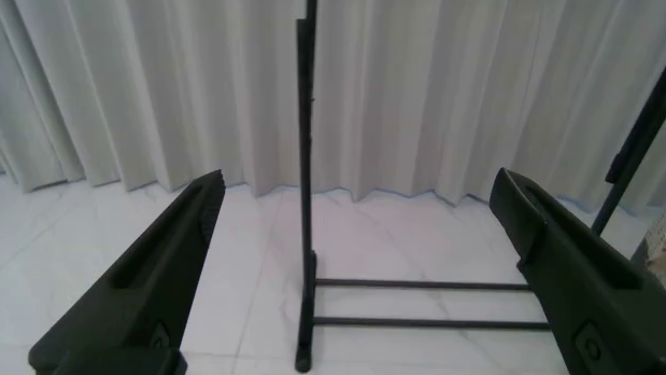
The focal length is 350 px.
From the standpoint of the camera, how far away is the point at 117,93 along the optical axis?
130.2 cm

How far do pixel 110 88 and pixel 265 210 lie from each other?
730 millimetres

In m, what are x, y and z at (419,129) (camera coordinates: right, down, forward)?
(0.333, -0.222, 1.361)

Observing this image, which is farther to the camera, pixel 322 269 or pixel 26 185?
pixel 26 185

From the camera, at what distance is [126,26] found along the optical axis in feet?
3.879

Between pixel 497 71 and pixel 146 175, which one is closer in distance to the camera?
pixel 497 71

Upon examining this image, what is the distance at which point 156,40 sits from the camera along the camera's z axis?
1.233 metres

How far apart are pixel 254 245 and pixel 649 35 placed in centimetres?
150.9

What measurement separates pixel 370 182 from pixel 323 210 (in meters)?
0.245

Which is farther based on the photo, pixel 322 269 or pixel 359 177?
pixel 359 177

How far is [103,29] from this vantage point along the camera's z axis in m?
1.192

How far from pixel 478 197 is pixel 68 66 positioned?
1683 millimetres

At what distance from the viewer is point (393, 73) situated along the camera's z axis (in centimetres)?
129.1

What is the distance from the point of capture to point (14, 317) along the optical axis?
0.937 metres

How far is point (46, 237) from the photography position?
1207mm

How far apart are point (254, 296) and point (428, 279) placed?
1.789ft

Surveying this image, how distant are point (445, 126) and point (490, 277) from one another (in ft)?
1.952

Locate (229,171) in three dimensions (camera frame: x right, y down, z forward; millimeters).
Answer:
(-442, -66, 1499)

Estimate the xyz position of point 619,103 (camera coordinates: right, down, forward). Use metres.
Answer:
(1.058, -0.308, 1.291)

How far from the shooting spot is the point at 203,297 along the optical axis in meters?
1.007

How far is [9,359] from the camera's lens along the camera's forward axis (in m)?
0.829
